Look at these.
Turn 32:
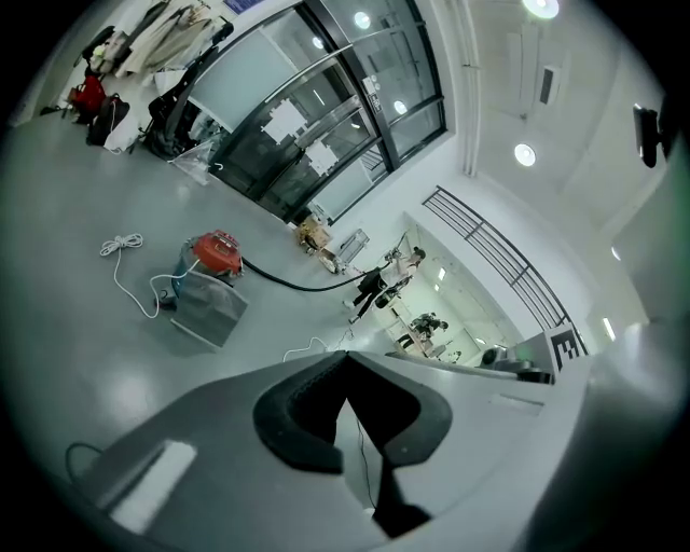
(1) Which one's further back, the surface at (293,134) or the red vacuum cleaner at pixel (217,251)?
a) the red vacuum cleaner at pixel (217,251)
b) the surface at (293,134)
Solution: b)
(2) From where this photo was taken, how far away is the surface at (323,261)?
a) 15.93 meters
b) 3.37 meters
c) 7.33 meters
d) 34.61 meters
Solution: b)
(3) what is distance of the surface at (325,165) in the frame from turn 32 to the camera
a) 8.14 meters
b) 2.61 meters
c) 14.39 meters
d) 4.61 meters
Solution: b)
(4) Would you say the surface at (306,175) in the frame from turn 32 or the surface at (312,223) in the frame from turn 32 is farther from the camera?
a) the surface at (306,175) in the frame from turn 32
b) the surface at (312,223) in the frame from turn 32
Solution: b)
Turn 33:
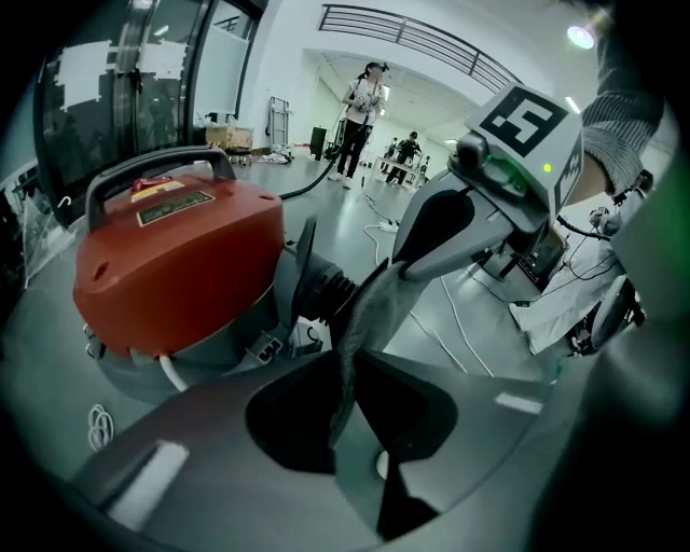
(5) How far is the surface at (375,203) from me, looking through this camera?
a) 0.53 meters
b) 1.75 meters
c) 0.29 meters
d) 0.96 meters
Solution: b)
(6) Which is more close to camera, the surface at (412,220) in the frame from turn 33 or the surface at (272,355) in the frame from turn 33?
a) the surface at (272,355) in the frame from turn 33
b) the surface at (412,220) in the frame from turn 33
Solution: a)
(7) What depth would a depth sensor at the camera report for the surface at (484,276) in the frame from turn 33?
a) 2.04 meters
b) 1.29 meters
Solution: b)
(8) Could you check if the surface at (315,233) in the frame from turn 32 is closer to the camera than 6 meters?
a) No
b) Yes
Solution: b)
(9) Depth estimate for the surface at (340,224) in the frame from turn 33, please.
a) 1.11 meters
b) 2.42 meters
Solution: a)
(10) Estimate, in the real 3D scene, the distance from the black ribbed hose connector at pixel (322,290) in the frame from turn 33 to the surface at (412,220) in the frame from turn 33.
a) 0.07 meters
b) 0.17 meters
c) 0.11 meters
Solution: c)
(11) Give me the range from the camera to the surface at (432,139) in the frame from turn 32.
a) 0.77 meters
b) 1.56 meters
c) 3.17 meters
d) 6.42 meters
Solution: c)
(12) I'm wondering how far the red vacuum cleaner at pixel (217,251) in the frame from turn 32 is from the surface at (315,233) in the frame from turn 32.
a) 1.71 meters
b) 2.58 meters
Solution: b)
